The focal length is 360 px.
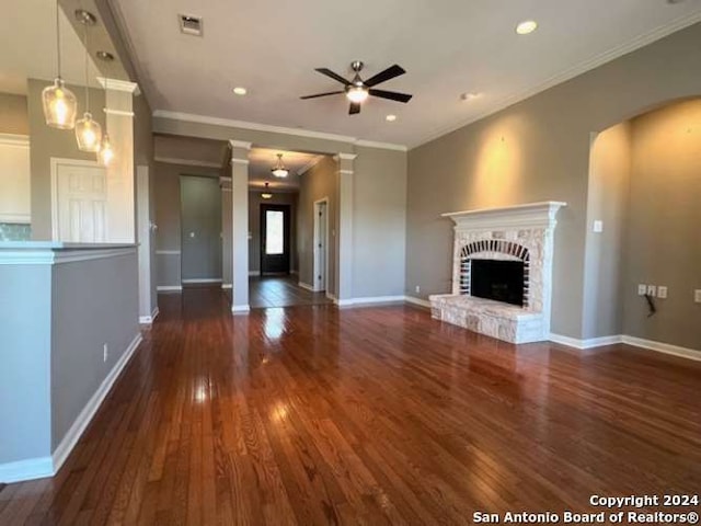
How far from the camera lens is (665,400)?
2682 mm

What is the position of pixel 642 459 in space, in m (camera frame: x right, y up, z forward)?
(1.58, -1.07, 1.95)

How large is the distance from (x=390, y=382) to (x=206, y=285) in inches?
290

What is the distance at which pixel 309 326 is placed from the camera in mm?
5031

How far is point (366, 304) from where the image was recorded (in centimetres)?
682

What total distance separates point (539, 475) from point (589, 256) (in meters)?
2.97

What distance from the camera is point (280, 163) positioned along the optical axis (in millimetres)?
8406

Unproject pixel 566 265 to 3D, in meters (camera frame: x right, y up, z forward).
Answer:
(2.49, -0.03, 4.14)

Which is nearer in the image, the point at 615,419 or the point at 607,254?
the point at 615,419

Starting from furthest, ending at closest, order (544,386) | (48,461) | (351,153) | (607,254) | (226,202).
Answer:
(226,202) → (351,153) → (607,254) → (544,386) → (48,461)

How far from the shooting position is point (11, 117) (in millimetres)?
4785

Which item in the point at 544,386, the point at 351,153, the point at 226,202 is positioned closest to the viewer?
the point at 544,386

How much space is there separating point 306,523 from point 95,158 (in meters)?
4.95

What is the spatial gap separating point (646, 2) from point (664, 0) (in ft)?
0.37

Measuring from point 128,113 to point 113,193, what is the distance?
87 centimetres

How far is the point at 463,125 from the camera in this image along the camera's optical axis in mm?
5672

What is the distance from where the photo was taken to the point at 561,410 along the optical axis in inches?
99.1

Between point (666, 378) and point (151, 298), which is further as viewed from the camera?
point (151, 298)

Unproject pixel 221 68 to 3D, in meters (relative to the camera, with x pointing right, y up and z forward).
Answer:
(-1.42, 2.14, 3.95)

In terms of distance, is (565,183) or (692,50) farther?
(565,183)

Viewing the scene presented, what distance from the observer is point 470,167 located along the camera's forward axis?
18.3ft

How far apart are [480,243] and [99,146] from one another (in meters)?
4.65

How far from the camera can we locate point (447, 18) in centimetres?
305
